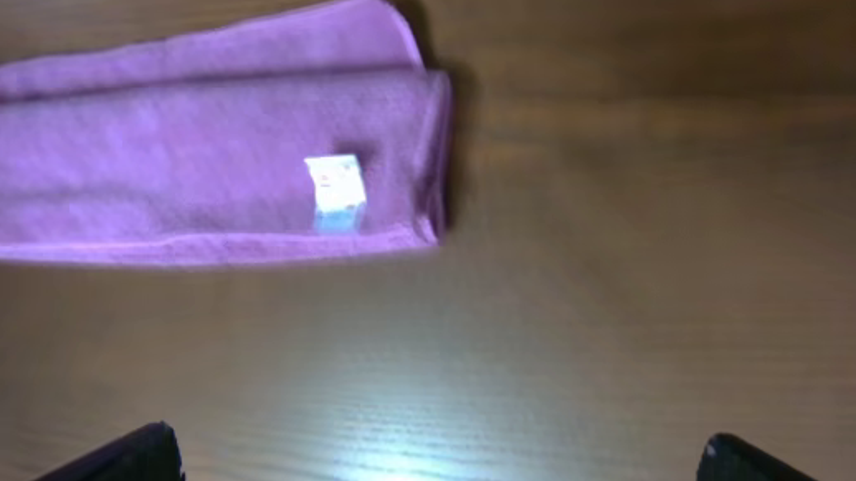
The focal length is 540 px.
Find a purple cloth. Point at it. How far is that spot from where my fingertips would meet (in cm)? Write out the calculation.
Where the fingertips would meet: at (433, 473), depth ≈ 9.5 cm
Purple cloth: at (114, 157), depth ≈ 27.0 cm
Ahead = object depth - fingertip depth = 27.0 - 9.5 = 17.5 cm
Right of the fingertips ≈ -16.2 cm
Down from the fingertips ≈ -9.5 cm
Total distance = √(ahead² + right² + down²) = √(17.5² + (-16.2)² + (-9.5)²) = 25.7 cm
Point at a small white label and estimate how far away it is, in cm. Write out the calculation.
Position in the image: (334, 171)
Edges: (332, 156), (344, 231)
Size in the image = √((344 - 332)² + (231 - 156)²) = 76 px
True size ≈ 3.2 cm
Depth = focal length × true size / size in the image = 540 × 3.2 / 76 = 22.7 cm
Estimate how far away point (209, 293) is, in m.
0.28
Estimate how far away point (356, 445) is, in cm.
26.4
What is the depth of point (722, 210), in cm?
22.1
